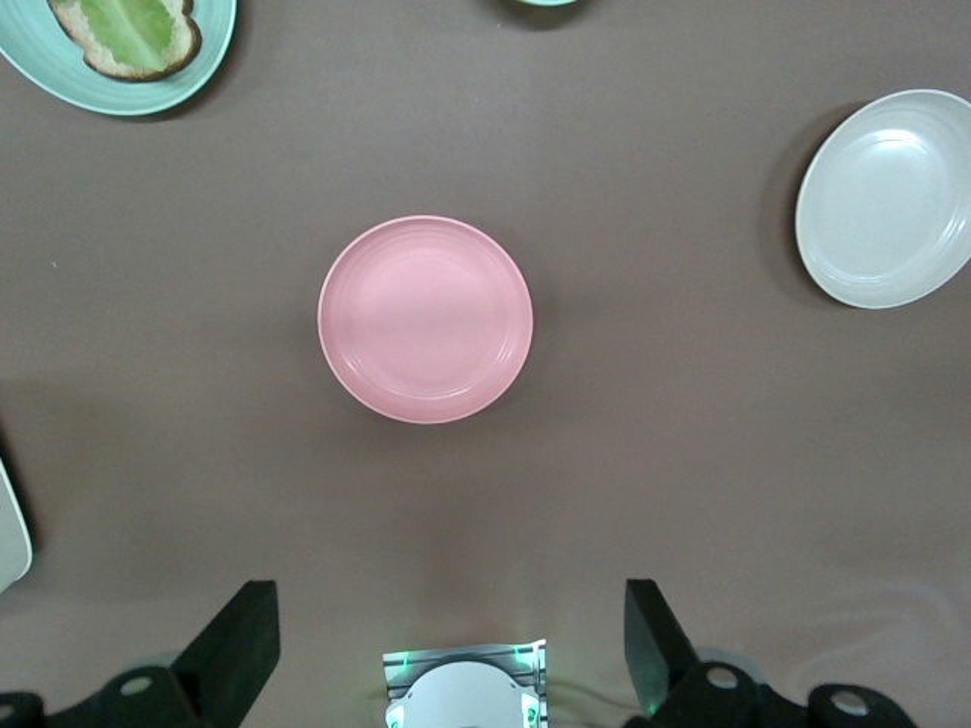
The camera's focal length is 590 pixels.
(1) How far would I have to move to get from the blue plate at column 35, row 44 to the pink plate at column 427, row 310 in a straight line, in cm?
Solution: 37.1
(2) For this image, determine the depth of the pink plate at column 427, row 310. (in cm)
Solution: 56.4
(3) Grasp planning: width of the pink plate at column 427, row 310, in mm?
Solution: 197
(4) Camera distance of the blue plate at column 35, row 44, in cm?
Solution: 46.0
